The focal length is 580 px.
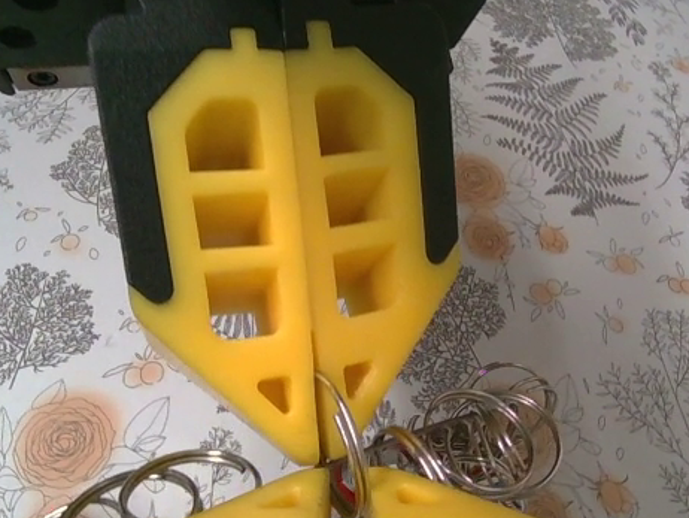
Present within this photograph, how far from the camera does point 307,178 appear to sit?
8.7cm

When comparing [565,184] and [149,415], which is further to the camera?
[565,184]

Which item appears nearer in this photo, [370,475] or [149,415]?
[370,475]

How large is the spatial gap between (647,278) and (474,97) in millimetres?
157

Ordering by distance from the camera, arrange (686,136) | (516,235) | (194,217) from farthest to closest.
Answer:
(686,136) → (516,235) → (194,217)

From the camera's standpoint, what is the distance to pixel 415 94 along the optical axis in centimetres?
9.1

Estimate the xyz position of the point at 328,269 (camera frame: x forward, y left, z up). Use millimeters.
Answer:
(89, 2, -2)

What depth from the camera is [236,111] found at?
8.5 centimetres

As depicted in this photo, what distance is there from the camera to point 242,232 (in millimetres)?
93

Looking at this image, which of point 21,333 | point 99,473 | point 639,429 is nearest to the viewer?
point 99,473

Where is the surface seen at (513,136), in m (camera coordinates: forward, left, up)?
(0.374, -0.108, 0.078)

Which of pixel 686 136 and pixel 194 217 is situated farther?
pixel 686 136

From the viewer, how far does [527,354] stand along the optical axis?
29.1cm

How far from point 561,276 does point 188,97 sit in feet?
0.917

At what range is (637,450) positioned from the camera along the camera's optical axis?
0.273m

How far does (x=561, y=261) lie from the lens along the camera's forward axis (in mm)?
326

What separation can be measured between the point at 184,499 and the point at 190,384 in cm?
4.8

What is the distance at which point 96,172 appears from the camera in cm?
30.9

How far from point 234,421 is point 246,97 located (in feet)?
0.640

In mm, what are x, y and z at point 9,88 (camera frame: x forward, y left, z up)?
(114, 66, 33)

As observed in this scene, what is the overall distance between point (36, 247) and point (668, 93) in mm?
427

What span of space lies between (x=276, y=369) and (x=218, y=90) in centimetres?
4.1

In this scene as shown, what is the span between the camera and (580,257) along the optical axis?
1.082 ft
